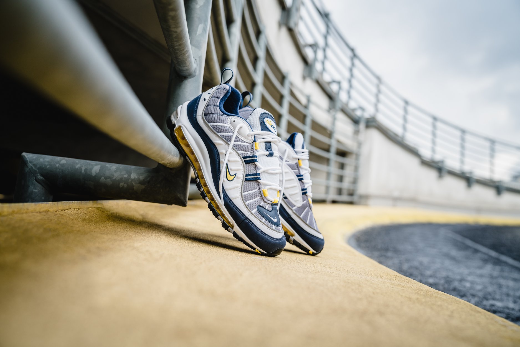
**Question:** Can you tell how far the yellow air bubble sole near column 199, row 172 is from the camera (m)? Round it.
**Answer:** The depth is 0.55 m.

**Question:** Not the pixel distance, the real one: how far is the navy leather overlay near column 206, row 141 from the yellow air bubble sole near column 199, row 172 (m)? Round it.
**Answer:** About 0.05 m, straight-line.

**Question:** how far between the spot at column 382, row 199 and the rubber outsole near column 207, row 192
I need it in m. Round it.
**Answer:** Straight line: 3.18 m.

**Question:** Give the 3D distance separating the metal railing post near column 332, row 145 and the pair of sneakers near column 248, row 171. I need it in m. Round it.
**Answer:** Close to 2.28 m.

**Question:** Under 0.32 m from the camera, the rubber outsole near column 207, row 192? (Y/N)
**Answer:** N

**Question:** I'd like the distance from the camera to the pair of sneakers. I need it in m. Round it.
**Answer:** Close to 0.55 m.

